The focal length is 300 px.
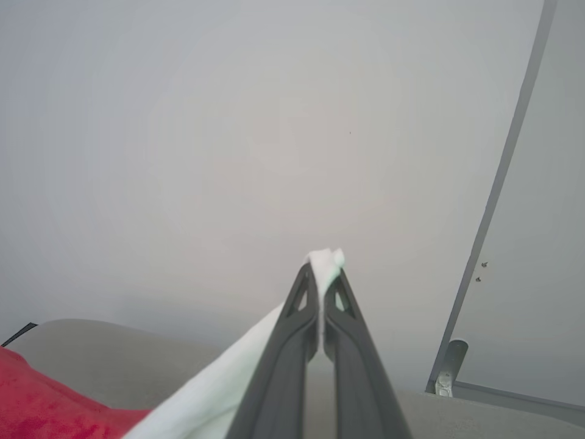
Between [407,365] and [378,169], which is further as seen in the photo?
[407,365]

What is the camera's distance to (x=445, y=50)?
371 millimetres

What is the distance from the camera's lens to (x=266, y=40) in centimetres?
44.2

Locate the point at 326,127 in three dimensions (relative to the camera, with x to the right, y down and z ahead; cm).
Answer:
(5.2, -13.9, 46.7)

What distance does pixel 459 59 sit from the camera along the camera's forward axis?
0.370m

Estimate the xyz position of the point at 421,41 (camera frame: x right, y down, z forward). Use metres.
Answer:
(0.162, -0.223, 0.377)

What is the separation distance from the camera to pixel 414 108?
1.350ft

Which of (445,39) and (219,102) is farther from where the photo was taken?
(219,102)

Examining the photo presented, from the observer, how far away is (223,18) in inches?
17.66

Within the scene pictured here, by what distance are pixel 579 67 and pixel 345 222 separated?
384mm

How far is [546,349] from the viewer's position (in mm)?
562

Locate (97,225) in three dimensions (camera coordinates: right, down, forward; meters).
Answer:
(-0.397, 0.013, 0.644)

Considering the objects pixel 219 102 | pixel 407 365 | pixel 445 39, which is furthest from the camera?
pixel 407 365

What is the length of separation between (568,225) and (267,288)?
0.564 meters

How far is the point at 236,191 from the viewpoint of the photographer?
1.886 feet

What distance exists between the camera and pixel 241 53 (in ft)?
1.513

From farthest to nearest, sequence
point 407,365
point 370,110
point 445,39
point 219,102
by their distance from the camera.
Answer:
point 407,365 → point 219,102 → point 370,110 → point 445,39

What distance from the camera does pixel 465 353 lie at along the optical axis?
24.27 inches

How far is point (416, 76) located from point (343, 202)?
0.210 metres

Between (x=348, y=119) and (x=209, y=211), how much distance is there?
325 mm

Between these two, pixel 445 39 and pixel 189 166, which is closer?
pixel 445 39

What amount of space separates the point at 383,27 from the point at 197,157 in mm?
363

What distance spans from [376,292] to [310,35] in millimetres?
439
